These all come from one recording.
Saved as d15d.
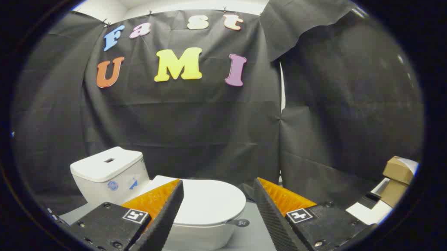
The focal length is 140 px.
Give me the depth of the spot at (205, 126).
approx. 44.7 in
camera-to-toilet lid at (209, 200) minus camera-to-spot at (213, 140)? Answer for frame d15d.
approx. -27.0 in
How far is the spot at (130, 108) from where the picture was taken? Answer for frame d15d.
approx. 39.1 in
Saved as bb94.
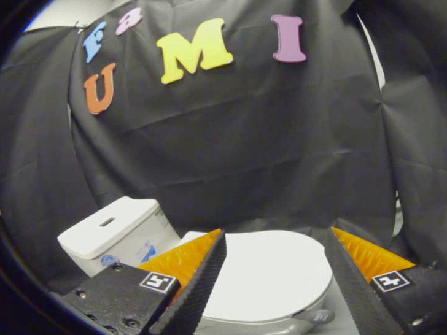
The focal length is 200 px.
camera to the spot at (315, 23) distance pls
approx. 25.2 in
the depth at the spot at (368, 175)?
approx. 31.9 in
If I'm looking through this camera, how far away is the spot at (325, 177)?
approx. 37.6 in
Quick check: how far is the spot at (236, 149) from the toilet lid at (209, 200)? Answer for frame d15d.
approx. 29.5 in
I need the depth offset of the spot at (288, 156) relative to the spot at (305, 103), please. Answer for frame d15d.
approx. 7.8 in
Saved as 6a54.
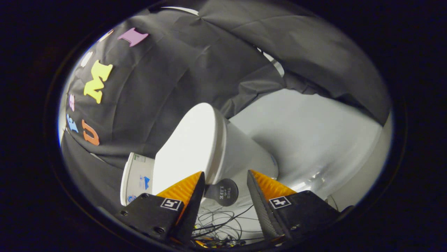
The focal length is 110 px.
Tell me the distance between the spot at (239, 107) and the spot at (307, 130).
approx. 25.9 in
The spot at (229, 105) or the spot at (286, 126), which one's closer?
the spot at (286, 126)
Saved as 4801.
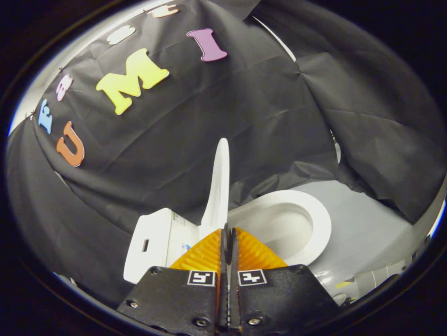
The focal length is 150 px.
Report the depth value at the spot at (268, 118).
approx. 36.2 in
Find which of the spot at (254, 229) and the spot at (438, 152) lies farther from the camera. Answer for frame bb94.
the spot at (254, 229)
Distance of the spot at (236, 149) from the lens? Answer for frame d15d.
approx. 47.5 in
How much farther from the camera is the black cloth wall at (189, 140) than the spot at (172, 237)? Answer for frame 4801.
approx. 18.2 in
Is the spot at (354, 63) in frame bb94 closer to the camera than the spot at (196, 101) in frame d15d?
yes
